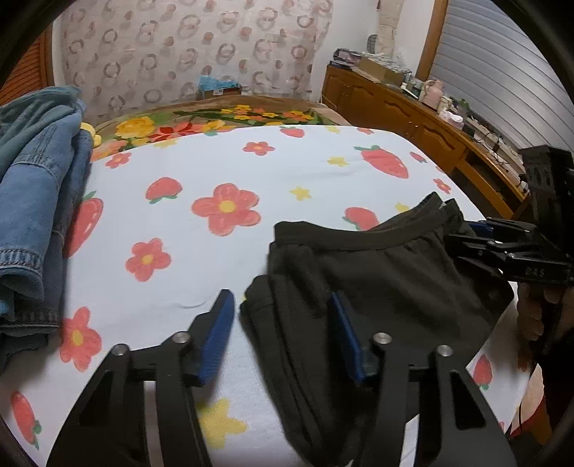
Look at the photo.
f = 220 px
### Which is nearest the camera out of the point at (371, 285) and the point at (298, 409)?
The point at (298, 409).

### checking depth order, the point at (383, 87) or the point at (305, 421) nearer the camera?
The point at (305, 421).

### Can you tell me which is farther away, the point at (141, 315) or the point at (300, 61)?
The point at (300, 61).

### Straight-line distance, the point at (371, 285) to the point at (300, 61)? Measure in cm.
186.4 centimeters.

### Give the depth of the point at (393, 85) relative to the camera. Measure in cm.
109.5 centimeters.

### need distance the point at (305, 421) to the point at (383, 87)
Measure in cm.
159.3 centimeters.

